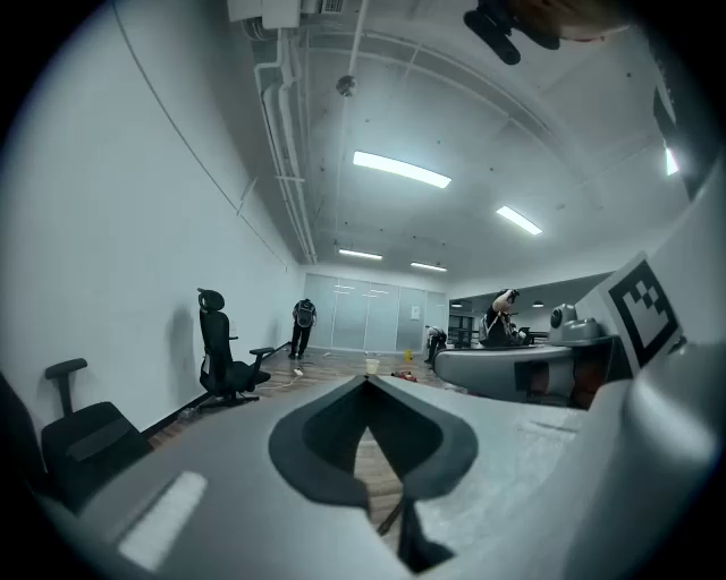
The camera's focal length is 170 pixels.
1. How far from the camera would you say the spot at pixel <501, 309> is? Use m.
1.966 m
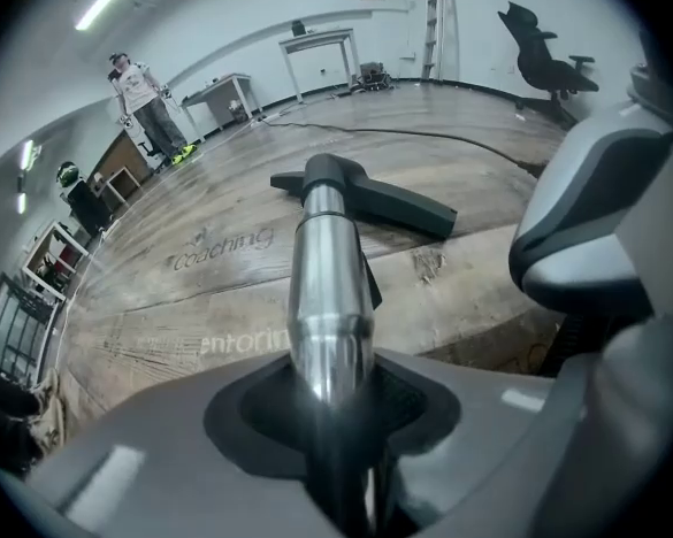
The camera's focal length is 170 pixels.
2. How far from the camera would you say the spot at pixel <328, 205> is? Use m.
0.112 m
